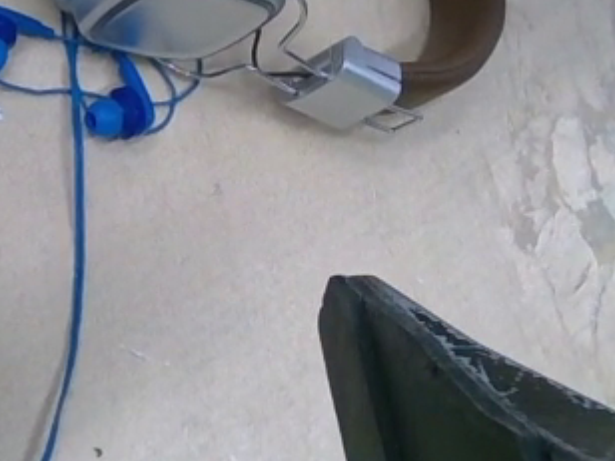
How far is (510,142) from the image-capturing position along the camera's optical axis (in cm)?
37.3

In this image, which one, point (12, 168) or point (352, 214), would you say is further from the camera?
point (352, 214)

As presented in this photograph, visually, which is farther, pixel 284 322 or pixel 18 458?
pixel 284 322

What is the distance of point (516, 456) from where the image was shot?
0.09 meters

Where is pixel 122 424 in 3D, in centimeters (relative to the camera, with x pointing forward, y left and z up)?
(24.5, 5.3, -5.5)

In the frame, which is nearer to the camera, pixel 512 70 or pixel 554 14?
pixel 512 70

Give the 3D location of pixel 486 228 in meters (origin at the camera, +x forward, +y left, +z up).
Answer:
(0.351, -0.067, 0.002)

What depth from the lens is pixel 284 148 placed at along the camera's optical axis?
304mm

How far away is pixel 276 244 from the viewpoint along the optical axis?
0.29 m

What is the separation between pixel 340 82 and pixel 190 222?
0.07 m

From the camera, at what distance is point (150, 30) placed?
0.25m

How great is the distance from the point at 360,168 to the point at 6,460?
0.533 feet

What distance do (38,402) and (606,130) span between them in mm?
290

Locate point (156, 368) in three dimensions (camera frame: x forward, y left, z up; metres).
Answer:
(0.255, 0.045, -0.041)

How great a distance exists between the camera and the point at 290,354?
0.28 meters

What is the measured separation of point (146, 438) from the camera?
248 millimetres

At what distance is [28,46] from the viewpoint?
0.26 m

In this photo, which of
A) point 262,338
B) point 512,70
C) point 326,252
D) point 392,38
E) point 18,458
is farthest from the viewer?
point 512,70

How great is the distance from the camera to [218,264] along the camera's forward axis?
27.7cm

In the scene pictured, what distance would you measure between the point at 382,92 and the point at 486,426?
0.20 metres

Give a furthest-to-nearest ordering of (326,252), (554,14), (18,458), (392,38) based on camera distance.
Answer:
(554,14)
(392,38)
(326,252)
(18,458)

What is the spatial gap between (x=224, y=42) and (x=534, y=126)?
17.4cm

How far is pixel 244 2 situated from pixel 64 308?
10.1 cm
